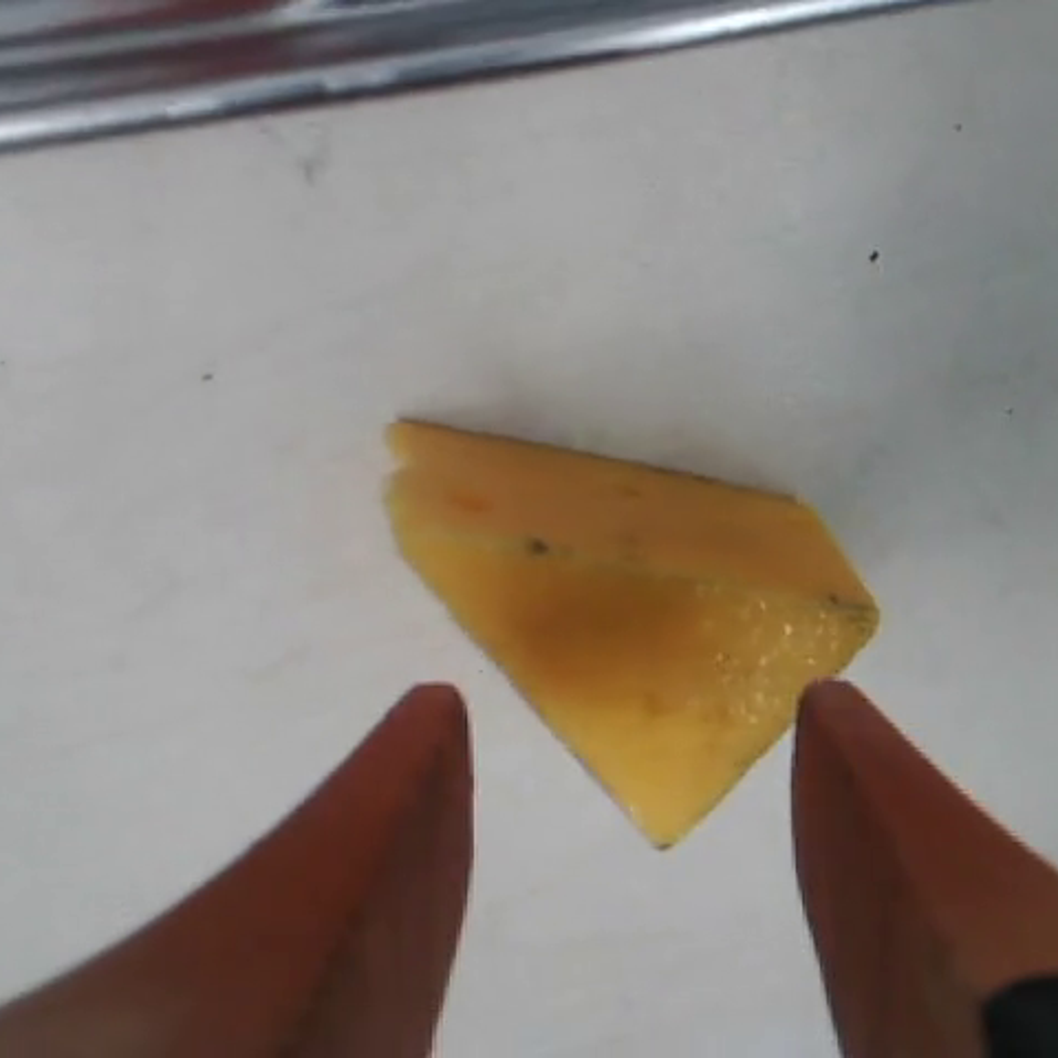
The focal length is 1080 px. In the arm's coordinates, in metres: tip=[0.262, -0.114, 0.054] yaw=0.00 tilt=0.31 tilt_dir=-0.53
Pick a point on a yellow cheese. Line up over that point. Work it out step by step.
Yellow cheese: at (660, 607)
Going straight down, the gripper lands at: (580, 630)
Error right in the picture ≈ 0.011 m
Error up in the picture ≈ 0.002 m
Picture right, in the arm's axes = (cos(yaw), sin(yaw)) = (cos(0.00), sin(0.00)) = (1.000, 0.000)
Picture up, in the arm's axes = (-sin(yaw), cos(yaw)) = (0.000, 1.000)
Move = error right × picture right + error up × picture up = 0.011 × (1.000, 0.000) + 0.002 × (0.000, 1.000) = (0.011, 0.002) m
Target = tip + move = (0.262, -0.114) + (0.011, 0.002) = (0.273, -0.112) m
Length of the move = √(0.011² + 0.002²) = 0.011 m
Lined up to begin with (within 0.02 m)? 0.011 < 0.02, so yes
